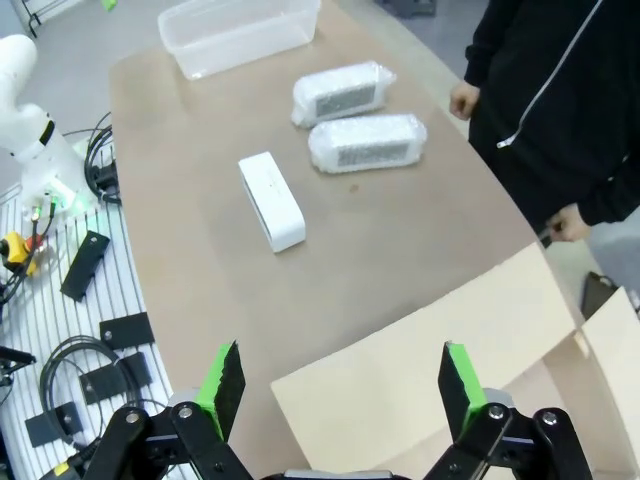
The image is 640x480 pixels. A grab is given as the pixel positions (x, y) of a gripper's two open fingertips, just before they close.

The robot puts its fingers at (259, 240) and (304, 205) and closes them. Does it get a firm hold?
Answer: Yes

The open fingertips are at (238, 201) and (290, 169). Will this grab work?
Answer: Yes

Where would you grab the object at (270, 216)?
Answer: [[249, 210], [294, 192]]

